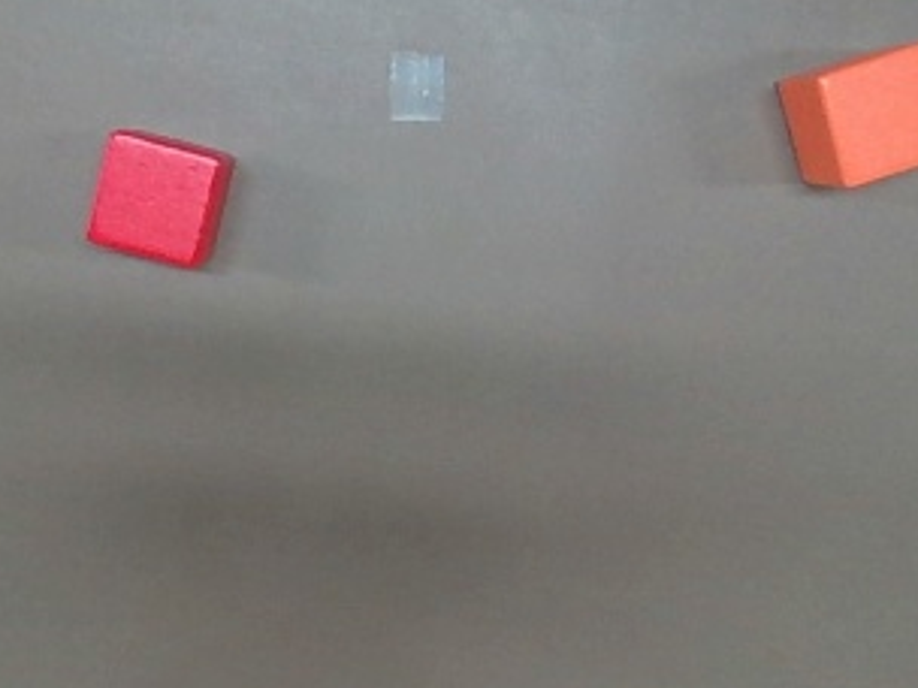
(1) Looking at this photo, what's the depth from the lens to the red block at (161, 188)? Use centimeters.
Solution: around 48 centimeters
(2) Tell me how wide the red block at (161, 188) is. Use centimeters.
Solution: around 5 centimeters
